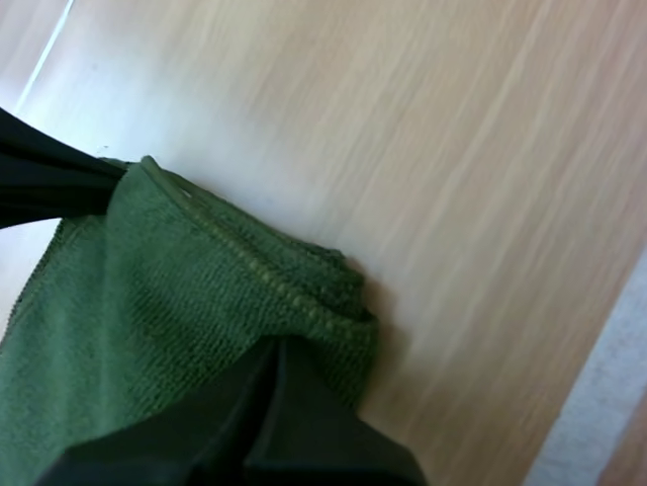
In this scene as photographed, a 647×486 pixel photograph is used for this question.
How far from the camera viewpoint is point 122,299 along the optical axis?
0.15 metres

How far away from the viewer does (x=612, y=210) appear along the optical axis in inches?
4.34

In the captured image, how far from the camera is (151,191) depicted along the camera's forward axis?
16.1 cm

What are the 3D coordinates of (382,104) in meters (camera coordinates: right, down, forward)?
(0.022, -0.057, 0.159)

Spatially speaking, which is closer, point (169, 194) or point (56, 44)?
point (169, 194)

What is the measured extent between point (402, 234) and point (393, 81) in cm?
6.6

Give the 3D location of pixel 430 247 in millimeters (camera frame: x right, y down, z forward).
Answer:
(35, 0, 134)

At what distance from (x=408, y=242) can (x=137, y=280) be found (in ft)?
0.35

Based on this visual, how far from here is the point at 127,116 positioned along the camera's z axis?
0.26 m

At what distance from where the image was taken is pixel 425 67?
0.15m

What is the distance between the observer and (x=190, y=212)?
0.503 feet

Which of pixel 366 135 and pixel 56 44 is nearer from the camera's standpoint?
pixel 366 135

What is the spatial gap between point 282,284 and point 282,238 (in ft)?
0.07

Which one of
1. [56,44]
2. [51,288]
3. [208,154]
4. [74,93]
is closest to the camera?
[51,288]

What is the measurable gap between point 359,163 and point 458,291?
0.06 metres

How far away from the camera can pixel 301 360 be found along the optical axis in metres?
0.10

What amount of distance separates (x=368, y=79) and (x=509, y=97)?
59mm

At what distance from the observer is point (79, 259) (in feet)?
0.57

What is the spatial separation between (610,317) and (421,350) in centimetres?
5.3

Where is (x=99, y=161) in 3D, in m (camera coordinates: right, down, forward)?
(-0.108, -0.040, 0.184)

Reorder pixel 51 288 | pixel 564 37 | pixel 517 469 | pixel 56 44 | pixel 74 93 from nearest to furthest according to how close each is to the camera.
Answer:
pixel 517 469 < pixel 564 37 < pixel 51 288 < pixel 74 93 < pixel 56 44

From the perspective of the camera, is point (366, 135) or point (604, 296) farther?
point (366, 135)

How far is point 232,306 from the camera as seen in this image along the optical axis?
13.5 cm
